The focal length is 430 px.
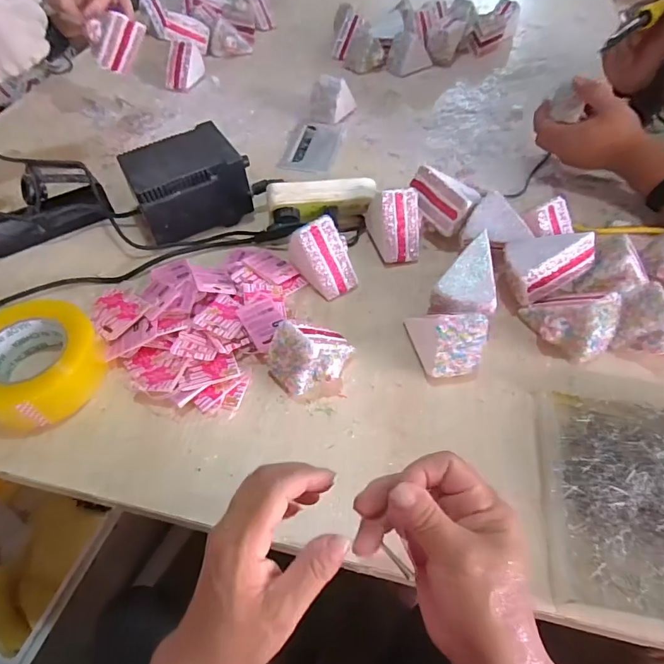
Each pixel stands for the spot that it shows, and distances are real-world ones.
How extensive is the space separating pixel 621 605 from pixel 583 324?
251mm

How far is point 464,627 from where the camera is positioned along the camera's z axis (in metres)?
0.216

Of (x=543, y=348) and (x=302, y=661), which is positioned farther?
(x=302, y=661)

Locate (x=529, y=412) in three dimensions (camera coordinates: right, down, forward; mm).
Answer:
(197, 84, 437)

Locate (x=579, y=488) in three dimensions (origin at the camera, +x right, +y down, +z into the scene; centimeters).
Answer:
(21.3, 13.7, 37.2)

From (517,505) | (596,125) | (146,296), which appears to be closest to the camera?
(517,505)

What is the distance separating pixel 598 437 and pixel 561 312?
5.27 inches

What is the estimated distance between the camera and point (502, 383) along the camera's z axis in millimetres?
461

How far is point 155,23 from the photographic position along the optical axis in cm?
111.9

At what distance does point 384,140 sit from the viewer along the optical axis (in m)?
0.814

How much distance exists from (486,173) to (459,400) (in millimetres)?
455

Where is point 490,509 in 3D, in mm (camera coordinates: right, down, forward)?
(89, 101, 240)

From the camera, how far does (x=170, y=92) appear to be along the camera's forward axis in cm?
92.3

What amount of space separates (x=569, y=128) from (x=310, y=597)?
72.2 cm

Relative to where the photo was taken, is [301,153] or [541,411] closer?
[541,411]

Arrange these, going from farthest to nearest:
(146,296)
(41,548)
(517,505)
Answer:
(41,548), (146,296), (517,505)

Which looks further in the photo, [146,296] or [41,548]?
[41,548]

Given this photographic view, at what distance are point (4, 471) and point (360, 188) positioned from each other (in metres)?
0.511

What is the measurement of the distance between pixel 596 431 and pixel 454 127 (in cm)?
64.6

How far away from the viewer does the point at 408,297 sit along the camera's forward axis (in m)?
0.541

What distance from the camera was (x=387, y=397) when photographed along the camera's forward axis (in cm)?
44.7

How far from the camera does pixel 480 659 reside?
0.215 meters

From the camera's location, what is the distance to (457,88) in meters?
0.959
